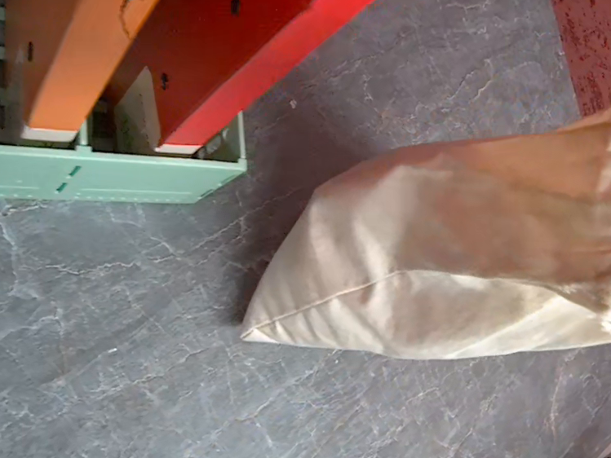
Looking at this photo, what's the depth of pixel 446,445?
0.499 meters
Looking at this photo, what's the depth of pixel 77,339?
0.381 meters
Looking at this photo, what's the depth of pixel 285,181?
0.463 meters
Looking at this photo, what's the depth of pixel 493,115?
0.606 meters
